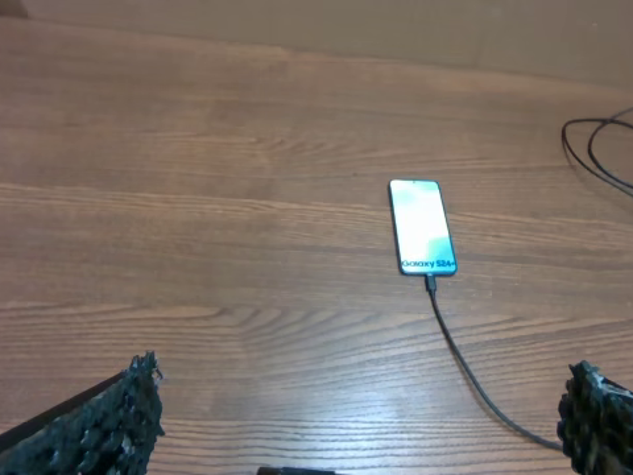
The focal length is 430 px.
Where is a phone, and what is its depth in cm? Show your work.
Position in the image: (422, 231)
Edge pixels: (394, 231), (448, 224)
Size in the image = √((448 − 394)² + (231 − 224)²) = 54 px
Real size ≈ 7.7 cm
Distance = focal length × real size ÷ size in the image = 430 × 7.7 ÷ 54 = 61.3 cm
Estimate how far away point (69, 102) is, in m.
0.635
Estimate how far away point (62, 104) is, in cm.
63.2
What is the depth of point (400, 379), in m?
0.468
